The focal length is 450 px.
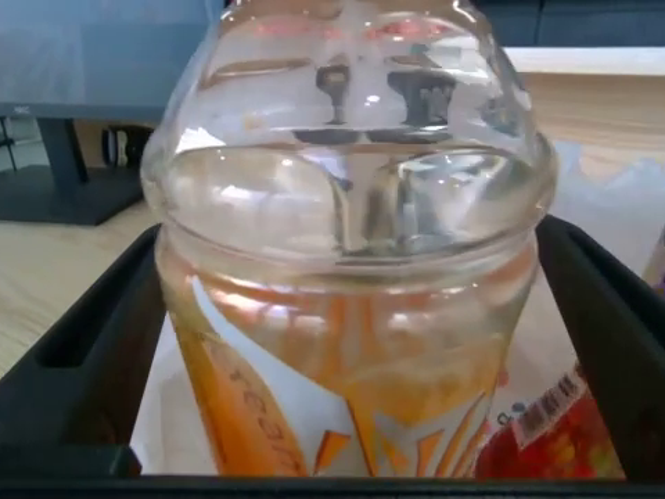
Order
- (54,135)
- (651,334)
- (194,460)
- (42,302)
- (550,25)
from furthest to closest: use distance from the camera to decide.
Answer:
(550,25), (54,135), (42,302), (194,460), (651,334)

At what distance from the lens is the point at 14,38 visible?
1.766 feet

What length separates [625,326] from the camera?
87 millimetres

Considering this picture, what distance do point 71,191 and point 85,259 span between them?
0.190 metres

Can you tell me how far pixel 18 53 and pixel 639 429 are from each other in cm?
68.5

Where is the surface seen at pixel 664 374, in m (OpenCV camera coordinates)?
(0.055, 0.021, 0.076)

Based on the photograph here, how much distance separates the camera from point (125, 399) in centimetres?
8.8

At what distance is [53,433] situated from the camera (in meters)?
0.065

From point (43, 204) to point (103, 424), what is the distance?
1.925 ft

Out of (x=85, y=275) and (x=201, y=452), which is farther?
(x=85, y=275)

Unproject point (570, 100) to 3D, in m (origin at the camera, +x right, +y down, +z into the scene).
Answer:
(0.247, -0.155, 0.474)

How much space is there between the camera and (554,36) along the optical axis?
187.6 centimetres

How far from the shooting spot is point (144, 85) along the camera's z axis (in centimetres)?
52.7

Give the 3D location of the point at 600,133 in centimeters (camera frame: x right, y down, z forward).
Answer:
(28.1, -12.1, 47.7)

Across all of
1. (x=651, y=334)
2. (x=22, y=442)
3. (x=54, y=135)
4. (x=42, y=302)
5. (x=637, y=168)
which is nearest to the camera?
(x=22, y=442)

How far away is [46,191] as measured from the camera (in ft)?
1.971

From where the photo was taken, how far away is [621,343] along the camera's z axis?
0.088 meters

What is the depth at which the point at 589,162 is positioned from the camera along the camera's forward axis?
0.493m

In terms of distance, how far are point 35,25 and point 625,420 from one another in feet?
2.207

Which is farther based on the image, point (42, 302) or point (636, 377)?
point (42, 302)

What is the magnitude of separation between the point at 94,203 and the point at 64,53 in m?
0.179

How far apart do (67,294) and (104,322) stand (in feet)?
1.174

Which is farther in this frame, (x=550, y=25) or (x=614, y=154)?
(x=550, y=25)
